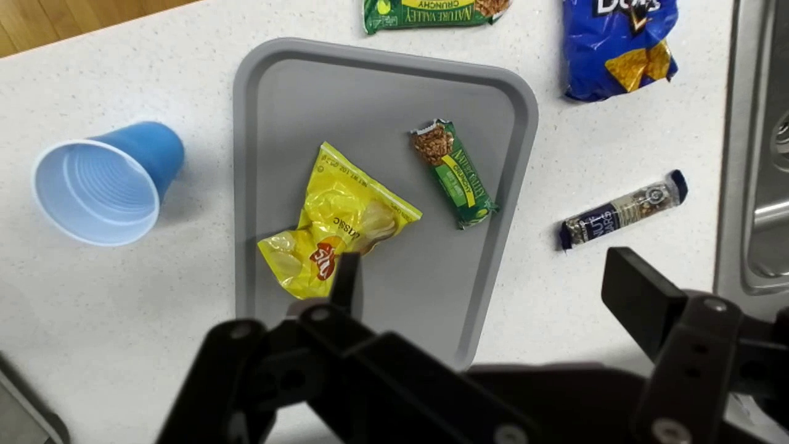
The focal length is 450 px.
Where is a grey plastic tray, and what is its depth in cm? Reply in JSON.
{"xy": [349, 96], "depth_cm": 45.2}
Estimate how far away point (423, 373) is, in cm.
8.4
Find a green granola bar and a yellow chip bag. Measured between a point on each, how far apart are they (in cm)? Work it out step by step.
Green granola bar: pixel (436, 142), depth ≈ 45.8 cm
Yellow chip bag: pixel (354, 213), depth ≈ 45.2 cm
Offset in the image plane ≈ 11.0 cm
Depth offset = 45.8 - 45.2 = 0.6 cm
Straight-line distance = sqrt(offset in the image plane^2 + depth offset^2) = sqrt(11.0^2 + 0.6^2) = 11.0 cm
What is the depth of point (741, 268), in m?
0.593
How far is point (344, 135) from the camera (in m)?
0.468
